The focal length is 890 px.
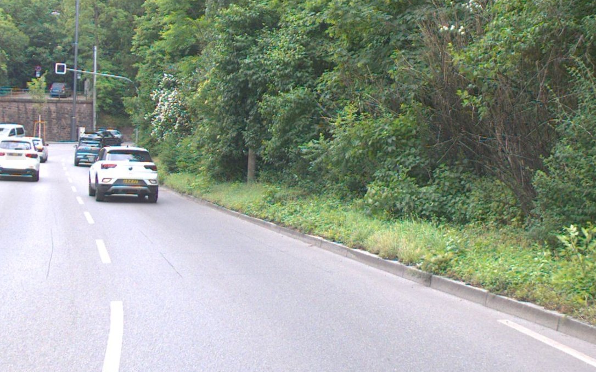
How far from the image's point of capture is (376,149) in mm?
16608

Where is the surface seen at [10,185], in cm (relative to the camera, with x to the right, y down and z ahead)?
(-1034, -2, 3213)

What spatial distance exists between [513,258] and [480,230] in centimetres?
345

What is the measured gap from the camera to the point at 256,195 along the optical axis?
23.2 meters

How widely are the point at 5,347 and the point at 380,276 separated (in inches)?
213

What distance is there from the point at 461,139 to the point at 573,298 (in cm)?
778

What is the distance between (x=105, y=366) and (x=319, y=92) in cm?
1779

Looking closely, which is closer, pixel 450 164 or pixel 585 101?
pixel 585 101

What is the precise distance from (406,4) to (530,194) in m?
8.86

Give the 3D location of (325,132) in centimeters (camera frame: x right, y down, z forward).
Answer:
(65, -122, 2112)

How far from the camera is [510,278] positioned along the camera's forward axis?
9.17m

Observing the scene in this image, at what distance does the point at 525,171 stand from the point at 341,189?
7.84 metres

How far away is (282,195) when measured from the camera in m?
20.7

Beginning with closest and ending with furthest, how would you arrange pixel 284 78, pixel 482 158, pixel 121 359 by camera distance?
pixel 121 359, pixel 482 158, pixel 284 78

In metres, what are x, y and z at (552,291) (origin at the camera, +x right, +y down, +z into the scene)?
(2.47, 0.97, 8.55)

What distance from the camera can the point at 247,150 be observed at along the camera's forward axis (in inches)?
1068

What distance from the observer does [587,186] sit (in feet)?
34.2

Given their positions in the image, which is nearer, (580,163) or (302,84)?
(580,163)

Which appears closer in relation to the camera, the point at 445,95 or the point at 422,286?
the point at 422,286

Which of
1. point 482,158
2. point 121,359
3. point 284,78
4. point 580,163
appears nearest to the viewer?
point 121,359

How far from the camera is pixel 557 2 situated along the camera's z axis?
12.6 m

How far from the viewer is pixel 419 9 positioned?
61.5ft

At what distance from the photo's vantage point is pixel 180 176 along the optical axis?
35.9 metres
